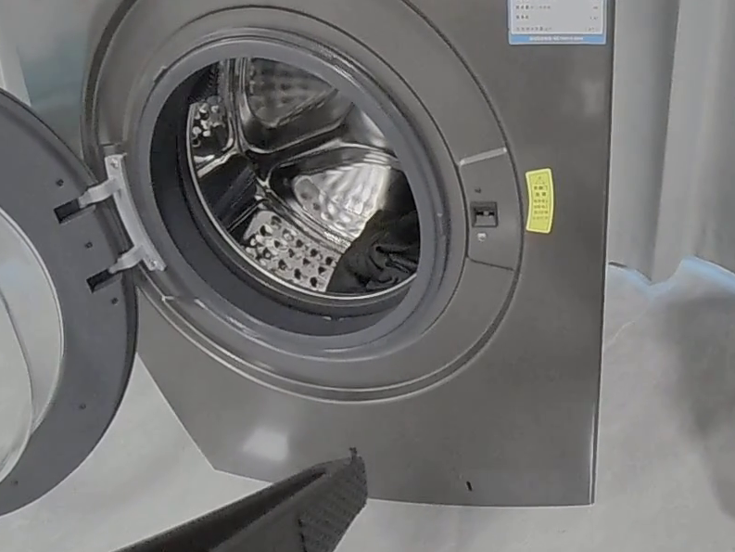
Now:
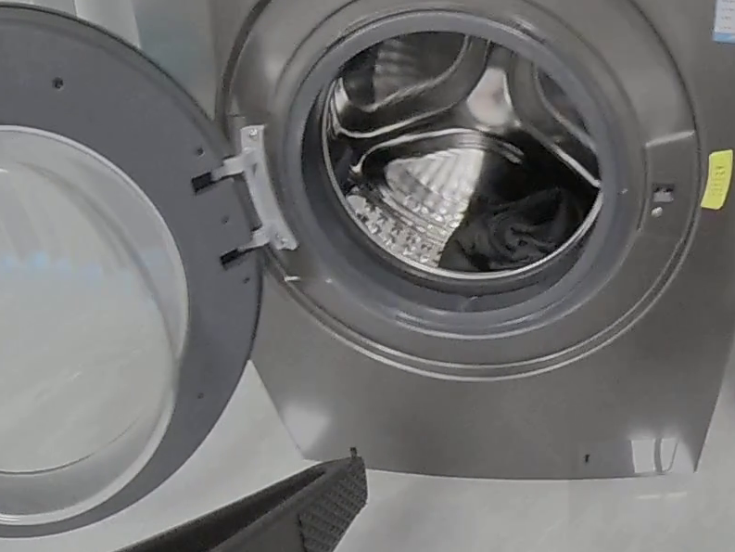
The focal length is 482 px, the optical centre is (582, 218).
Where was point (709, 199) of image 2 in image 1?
[534, 222]
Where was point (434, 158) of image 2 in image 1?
[333, 173]
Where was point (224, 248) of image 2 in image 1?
[92, 270]
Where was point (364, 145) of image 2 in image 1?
[269, 161]
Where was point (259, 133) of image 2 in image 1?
[119, 161]
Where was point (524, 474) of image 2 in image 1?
[414, 496]
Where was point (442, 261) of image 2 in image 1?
[334, 278]
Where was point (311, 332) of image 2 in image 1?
[191, 348]
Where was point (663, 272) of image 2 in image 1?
[503, 299]
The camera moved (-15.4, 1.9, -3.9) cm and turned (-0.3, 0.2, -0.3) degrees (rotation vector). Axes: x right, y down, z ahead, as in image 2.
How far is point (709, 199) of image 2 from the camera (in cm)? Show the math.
Match in image 1: (534, 222)
Lens distortion: small
With the camera's turn undone = (534, 222) rotated by (0.3, -0.2, 0.3) degrees = (532, 219)
Disparity in x = 532 − 709 = -177 px
Pixels from centre = 532 − 582 = -50 px
Depth = (focal length × move right − pixels from centre × move ahead) ÷ disparity = (482 × (-15.4) − (-50) × (-3.9)) ÷ (-177) = (-7422.8 − 195) ÷ (-177) = -7617.8 ÷ (-177) = 43.0 cm
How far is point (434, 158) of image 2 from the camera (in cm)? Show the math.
Match in image 1: (333, 173)
Lens distortion: too large to triangulate
Depth ≈ 72.3 cm
